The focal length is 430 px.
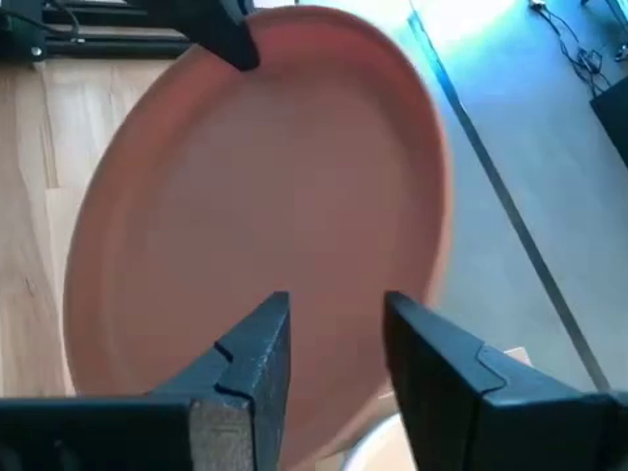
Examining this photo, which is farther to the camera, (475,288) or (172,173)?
(475,288)

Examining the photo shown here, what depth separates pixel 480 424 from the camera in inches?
2.44

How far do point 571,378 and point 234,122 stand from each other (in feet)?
5.912

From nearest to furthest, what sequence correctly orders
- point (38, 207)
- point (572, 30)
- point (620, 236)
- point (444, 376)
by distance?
point (444, 376) < point (38, 207) < point (620, 236) < point (572, 30)

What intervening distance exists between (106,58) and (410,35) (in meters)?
1.954

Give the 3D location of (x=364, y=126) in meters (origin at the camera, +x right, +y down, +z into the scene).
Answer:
(0.019, -0.040, 0.158)

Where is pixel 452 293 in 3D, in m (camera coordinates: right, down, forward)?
(0.505, 0.214, 1.571)

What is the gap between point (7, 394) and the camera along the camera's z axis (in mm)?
335

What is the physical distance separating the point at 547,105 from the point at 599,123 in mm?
366

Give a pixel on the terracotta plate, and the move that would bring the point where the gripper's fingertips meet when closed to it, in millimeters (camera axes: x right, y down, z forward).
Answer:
(257, 211), offset (-31, -29, 66)

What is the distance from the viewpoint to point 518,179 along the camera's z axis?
195.8 cm

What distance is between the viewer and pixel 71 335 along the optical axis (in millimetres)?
193

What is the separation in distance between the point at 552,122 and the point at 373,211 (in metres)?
2.497

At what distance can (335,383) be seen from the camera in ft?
0.443

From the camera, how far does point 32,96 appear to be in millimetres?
452

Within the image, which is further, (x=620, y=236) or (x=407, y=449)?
(x=620, y=236)

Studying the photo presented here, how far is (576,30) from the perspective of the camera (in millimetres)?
2692

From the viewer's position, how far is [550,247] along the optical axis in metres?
1.839
